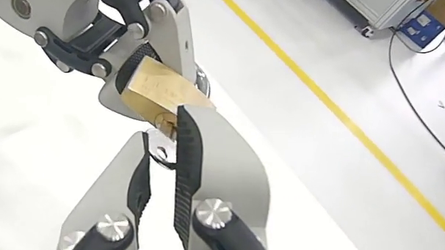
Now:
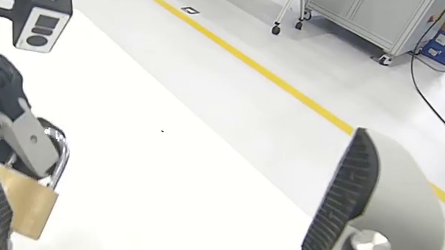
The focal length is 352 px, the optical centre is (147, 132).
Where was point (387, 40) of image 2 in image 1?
[374, 12]
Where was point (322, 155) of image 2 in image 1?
[295, 119]
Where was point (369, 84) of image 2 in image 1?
[348, 54]
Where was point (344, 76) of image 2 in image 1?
[326, 42]
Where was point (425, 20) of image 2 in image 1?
out of view
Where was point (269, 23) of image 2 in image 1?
out of view
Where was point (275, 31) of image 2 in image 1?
out of view
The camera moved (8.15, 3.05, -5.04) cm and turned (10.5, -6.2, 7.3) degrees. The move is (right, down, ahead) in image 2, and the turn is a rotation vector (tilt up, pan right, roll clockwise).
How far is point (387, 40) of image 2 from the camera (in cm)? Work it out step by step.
In image 1: (374, 12)
Lens distortion: too large to triangulate
Estimated depth ≈ 284.6 cm
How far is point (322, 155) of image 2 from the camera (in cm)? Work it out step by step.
In image 1: (295, 119)
Lens distortion: small
With the camera's turn undone = (295, 119) rotated by (-10.5, 6.2, -7.3) degrees = (344, 162)
Shift in x = 344 − 322 = 22 px
Pixels from centre = 344 − 147 = 197 px
Depth = (focal length × move right − pixels from centre × move ahead) / shift = (352 × 8.15 − 197 × (-5.04)) / 22 = (2868.8 − (-992.88)) / 22 = 3861.68 / 22 = 175.5 cm
